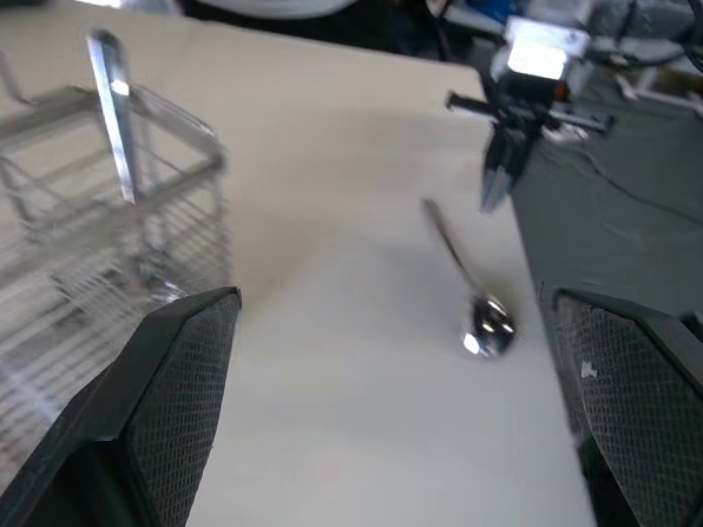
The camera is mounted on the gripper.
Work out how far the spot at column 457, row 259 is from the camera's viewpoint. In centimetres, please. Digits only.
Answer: 38.1
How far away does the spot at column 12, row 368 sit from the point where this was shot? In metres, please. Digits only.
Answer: 0.244
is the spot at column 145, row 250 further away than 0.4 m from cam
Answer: No
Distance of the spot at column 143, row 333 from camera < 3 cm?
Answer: No
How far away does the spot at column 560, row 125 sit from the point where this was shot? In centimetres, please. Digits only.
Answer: 38.3
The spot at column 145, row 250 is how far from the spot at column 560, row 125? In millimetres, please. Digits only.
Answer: 329
